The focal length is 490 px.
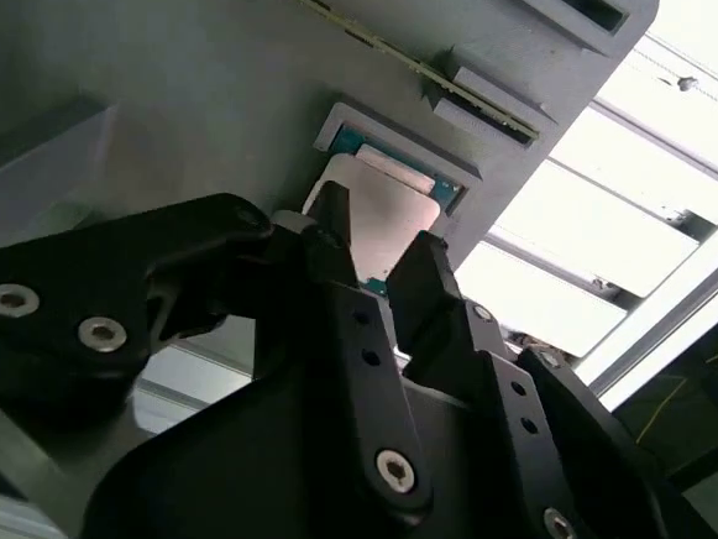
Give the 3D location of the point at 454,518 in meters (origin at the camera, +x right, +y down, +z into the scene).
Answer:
(0.013, 0.035, 0.070)

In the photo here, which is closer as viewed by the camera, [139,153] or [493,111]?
[493,111]

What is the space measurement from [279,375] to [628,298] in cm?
18.6

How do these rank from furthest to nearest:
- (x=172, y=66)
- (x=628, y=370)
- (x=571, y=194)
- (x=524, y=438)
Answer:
(x=628, y=370)
(x=571, y=194)
(x=172, y=66)
(x=524, y=438)

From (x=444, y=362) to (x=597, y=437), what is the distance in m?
0.035

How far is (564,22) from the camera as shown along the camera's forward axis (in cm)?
12.9

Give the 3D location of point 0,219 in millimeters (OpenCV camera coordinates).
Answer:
(-99, -14, 130)

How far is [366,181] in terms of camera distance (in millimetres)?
165

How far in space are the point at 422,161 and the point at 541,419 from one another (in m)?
0.099

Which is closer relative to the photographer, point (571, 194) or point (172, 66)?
point (172, 66)

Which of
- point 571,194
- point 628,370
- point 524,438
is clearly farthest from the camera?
point 628,370

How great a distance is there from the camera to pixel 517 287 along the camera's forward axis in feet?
0.696

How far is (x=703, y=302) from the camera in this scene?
0.695 ft

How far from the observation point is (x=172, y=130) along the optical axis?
0.173 m

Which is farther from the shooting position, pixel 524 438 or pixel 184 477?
pixel 524 438

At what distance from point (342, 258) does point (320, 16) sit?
0.086 metres

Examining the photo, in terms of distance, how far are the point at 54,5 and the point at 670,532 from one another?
209mm

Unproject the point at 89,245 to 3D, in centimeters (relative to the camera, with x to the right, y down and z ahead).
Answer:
(-4.5, -0.4, 8.1)

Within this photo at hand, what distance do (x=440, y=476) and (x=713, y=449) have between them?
1.831 metres

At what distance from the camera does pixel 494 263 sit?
8.10 inches

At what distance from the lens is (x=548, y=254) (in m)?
0.204

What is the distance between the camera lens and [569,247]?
20.1cm

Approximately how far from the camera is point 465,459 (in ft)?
0.272
